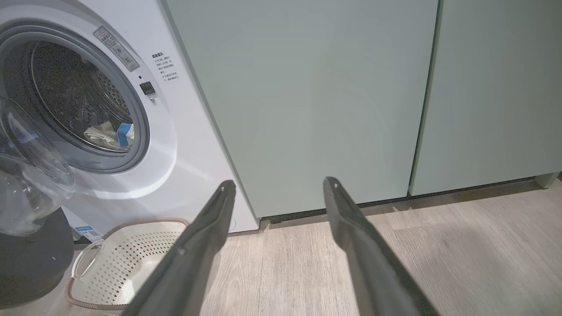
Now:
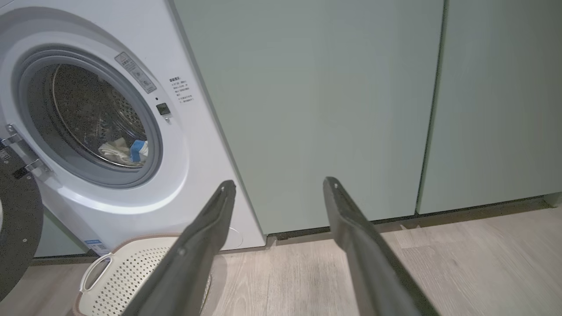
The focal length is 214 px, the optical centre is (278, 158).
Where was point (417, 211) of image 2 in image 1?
[409, 193]
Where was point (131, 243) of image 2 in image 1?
[123, 229]
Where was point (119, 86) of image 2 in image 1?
[99, 64]
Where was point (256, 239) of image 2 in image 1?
[249, 223]
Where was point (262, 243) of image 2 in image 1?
[256, 226]
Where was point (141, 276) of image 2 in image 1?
[135, 261]
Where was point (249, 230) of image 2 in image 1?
[242, 215]
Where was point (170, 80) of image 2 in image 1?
[153, 57]
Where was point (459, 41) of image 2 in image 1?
[455, 14]
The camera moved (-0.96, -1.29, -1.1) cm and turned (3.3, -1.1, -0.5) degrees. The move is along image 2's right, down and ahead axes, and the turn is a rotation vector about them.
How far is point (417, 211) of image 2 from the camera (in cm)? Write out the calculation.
Same point in image 1: (409, 193)
Lens distortion: small
With the camera's turn undone = (409, 193) rotated by (-3.3, 1.1, 0.5) degrees = (416, 207)
Disparity in y = 207 - 211 = -4 px, too small to triangulate
Depth ~ 56.8 cm
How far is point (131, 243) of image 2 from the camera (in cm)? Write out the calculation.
Same point in image 1: (123, 229)
Lens distortion: small
With the camera's turn undone = (123, 229) rotated by (-3.3, 1.1, 0.5) degrees = (125, 241)
Disparity in x = 125 - 131 = -6 px, too small to triangulate
Depth ~ 61.5 cm
